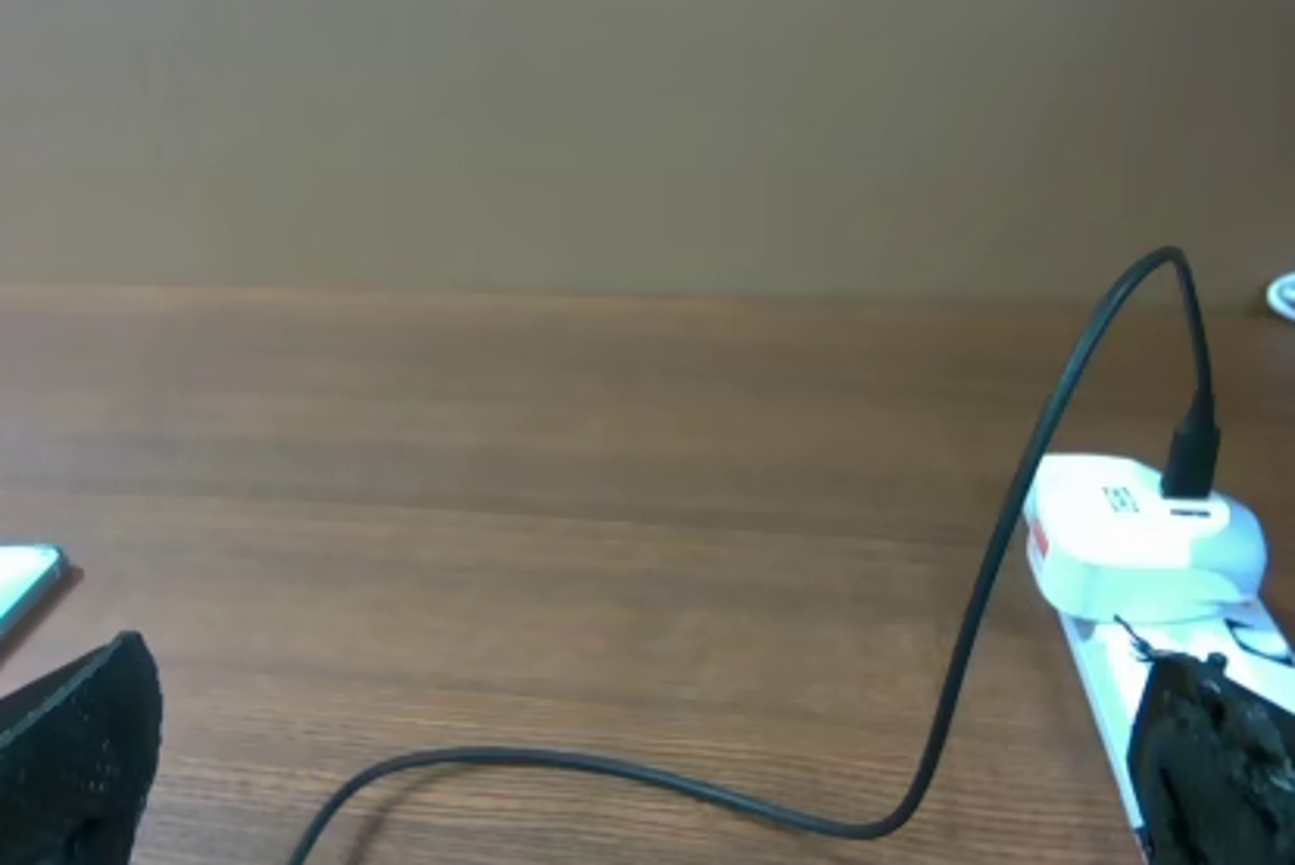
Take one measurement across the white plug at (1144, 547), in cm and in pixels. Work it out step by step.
True size: about 5.3 cm
Edges: (1140, 622), (1149, 470)
Apparent size = sqrt((1149 - 1140)^2 + (622 - 470)^2) = 152 px
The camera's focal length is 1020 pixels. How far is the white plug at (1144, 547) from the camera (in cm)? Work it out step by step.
Depth = focal length * true size / apparent size = 1020 * 5.3 / 152 = 35.6 cm
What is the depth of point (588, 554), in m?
0.414
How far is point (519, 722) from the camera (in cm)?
33.4
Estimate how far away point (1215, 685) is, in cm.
8.4
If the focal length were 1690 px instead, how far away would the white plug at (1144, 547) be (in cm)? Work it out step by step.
Depth = focal length * true size / apparent size = 1690 * 5.3 / 152 = 58.9 cm
